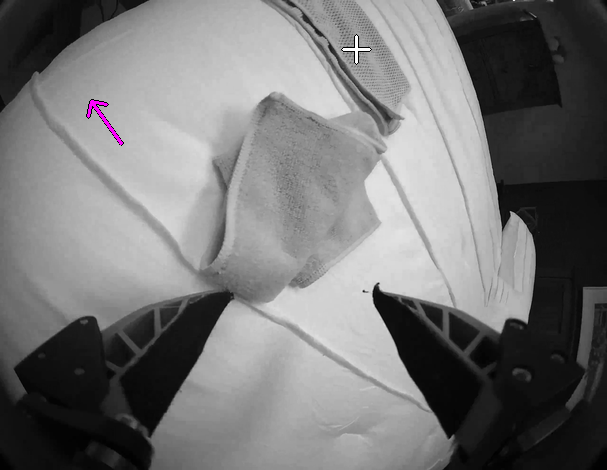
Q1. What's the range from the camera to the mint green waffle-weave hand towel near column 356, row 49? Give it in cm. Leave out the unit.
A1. 23.9

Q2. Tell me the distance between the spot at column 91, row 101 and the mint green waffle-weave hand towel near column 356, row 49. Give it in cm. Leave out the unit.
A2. 26.3

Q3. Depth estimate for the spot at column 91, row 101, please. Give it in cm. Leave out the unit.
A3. 10.3

